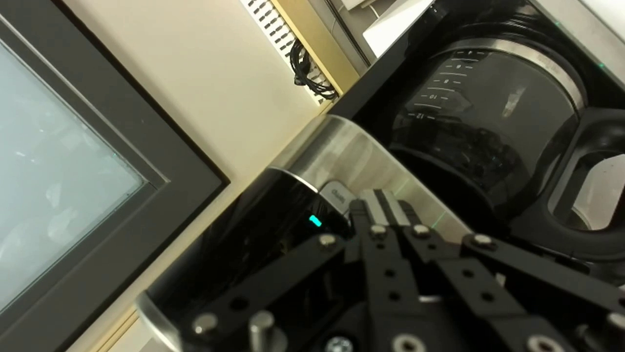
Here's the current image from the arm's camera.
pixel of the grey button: (335, 194)
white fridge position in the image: Can't see any white fridge
